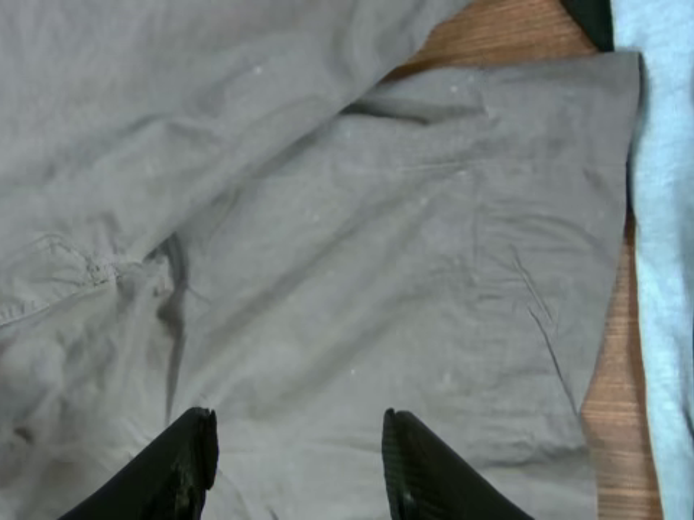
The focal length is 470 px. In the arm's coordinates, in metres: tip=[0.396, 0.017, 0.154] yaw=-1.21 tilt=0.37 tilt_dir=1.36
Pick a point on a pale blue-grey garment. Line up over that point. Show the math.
Pale blue-grey garment: pixel (668, 29)
Going straight down, the gripper lands at: (397, 257)
Gap right in the image ≈ 0.098 m
Gap up in the image ≈ 0.101 m
Image right, in the arm's axes = (cos(yaw), sin(yaw)) = (cos(-1.21), sin(-1.21)) = (0.353, -0.936)
Image up, in the arm's axes = (-sin(yaw), cos(yaw)) = (0.936, 0.353)
Move = gap right × image right + gap up × image up = 0.098 × (0.353, -0.936) + 0.101 × (0.936, 0.353) = (0.129, -0.056) m
New position = tip + move = (0.396, 0.017) + (0.129, -0.056) = (0.525, -0.039) m
Distance to move = √(0.129² + (-0.056)²) = 0.141 m
Already lined up (within 0.02 m)? 0.141 ≥ 0.02, so no
